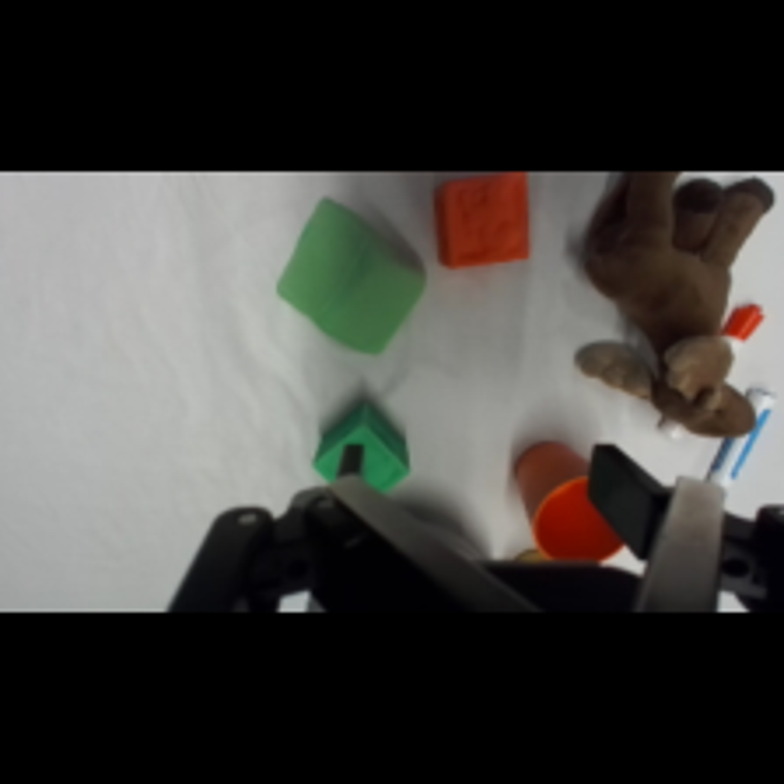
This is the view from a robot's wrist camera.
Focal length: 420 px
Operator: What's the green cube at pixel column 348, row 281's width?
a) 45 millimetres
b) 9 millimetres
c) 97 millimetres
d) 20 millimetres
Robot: c
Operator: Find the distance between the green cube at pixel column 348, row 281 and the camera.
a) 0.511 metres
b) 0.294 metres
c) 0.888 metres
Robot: b
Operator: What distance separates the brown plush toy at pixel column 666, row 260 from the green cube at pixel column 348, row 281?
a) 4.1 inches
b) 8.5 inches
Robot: b
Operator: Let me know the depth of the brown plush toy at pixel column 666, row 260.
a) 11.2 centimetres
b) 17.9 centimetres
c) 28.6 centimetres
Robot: c
